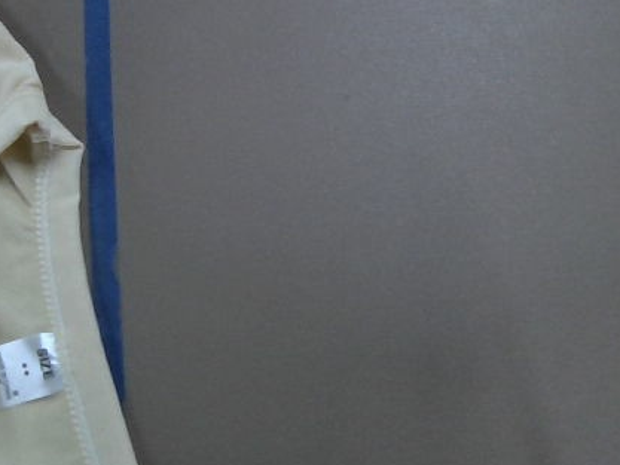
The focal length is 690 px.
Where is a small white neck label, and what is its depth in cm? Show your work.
Pixel: (28, 372)
Edge pixels: (19, 339), (33, 400)
Size in the image = sqrt((33 - 19)**2 + (400 - 339)**2) = 63 px
True size ~ 2.1 cm
Depth = focal length * true size / size in the image = 690 * 2.1 / 63 = 23.0 cm
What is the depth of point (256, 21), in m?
0.256
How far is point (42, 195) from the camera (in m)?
0.246
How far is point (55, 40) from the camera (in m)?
0.263
